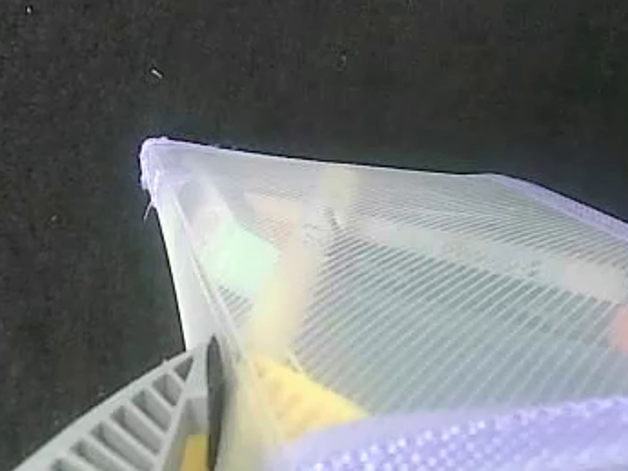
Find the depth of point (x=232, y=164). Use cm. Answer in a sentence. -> Looking through the camera, point (x=232, y=164) is about 27.2 centimeters away.
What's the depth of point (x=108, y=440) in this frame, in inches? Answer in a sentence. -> Point (x=108, y=440) has a depth from the camera of 4.3 inches.
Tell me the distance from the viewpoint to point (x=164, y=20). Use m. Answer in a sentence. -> The camera is separated from point (x=164, y=20) by 0.280 meters.
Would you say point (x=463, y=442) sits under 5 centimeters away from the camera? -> no
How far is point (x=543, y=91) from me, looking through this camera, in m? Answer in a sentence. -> Looking through the camera, point (x=543, y=91) is about 0.301 meters away.
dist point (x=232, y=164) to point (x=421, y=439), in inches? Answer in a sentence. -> In the real scene, point (x=232, y=164) and point (x=421, y=439) are separated by 7.2 inches, point to point.
